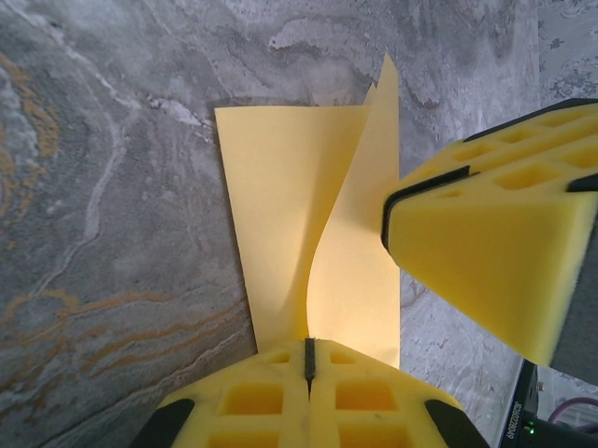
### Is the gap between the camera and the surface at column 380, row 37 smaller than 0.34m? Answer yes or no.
yes

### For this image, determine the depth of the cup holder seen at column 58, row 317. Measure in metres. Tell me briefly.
I can't tell, because I don't see any cup holder.

